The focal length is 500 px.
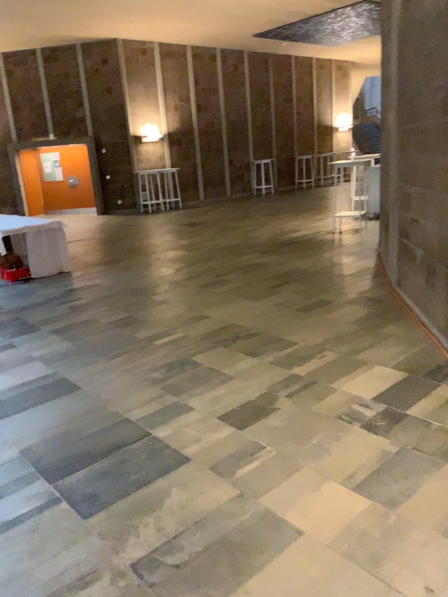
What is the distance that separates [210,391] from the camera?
127 inches

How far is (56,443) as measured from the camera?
276cm

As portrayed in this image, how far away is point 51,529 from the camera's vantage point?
210cm

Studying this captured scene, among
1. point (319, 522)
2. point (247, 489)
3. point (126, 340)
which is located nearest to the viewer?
point (319, 522)

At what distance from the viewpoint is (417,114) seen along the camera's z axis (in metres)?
3.81

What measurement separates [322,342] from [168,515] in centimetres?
209

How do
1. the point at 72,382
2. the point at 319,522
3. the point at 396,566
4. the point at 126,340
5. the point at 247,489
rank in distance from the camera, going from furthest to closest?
the point at 126,340 → the point at 72,382 → the point at 247,489 → the point at 319,522 → the point at 396,566

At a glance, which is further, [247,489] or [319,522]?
[247,489]

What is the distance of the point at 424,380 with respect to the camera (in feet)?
10.3

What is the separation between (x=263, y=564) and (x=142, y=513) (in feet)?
1.94

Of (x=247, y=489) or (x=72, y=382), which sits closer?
(x=247, y=489)

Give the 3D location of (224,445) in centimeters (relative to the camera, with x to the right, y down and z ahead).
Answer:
(1, 81, 262)

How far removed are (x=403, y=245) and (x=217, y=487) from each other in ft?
9.87

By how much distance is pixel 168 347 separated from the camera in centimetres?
400

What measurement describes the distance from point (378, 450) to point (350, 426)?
0.80 feet

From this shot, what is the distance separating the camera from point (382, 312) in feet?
14.5

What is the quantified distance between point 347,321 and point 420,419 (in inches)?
64.1

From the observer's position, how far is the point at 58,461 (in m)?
2.58

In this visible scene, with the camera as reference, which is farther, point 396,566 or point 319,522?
point 319,522

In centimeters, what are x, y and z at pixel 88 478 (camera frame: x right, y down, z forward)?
(-65, 90, 242)

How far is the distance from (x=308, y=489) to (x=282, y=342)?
1788 mm

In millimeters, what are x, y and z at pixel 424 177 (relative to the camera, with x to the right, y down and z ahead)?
(1517, -863, 3748)

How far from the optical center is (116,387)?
3377 mm
